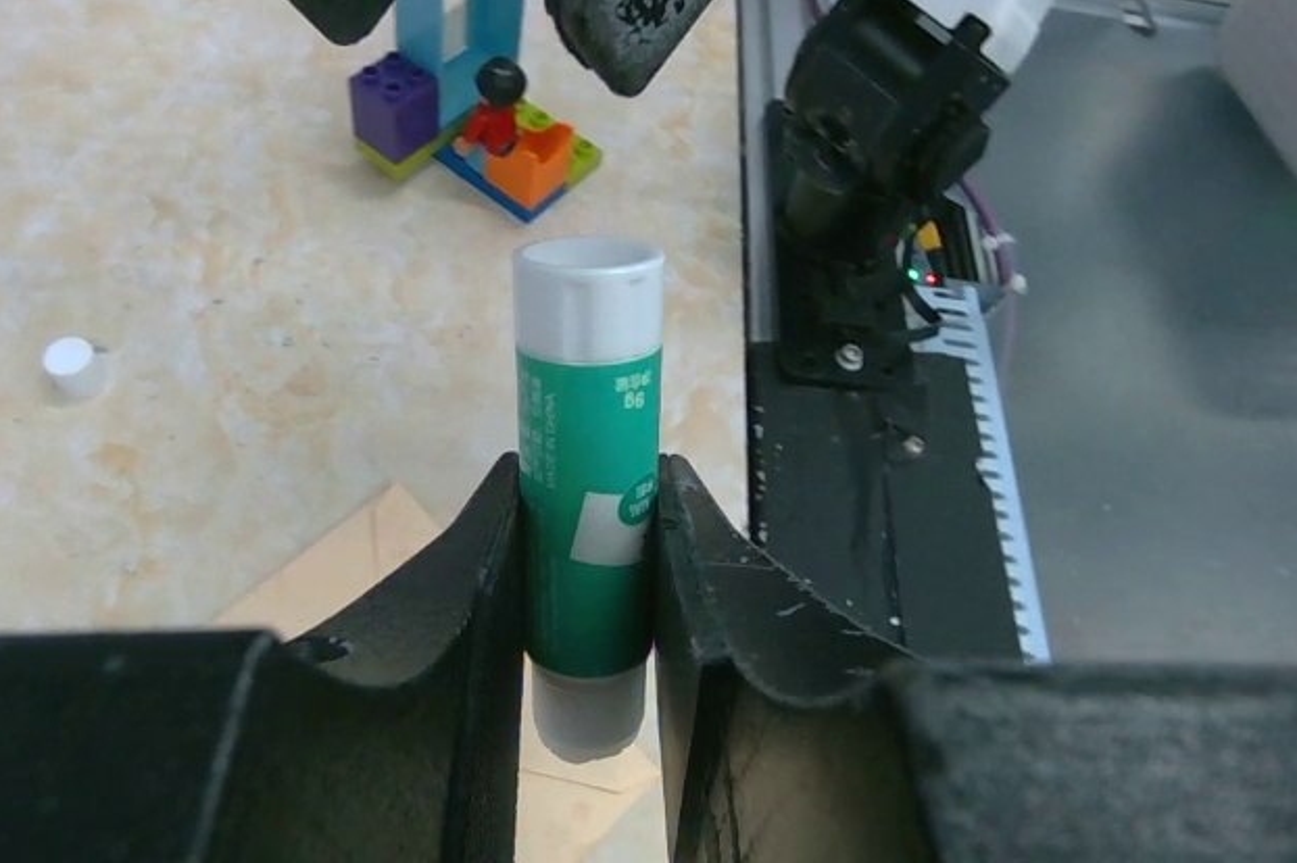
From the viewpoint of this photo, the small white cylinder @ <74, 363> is 38 cm away.
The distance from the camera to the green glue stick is 11 cm.
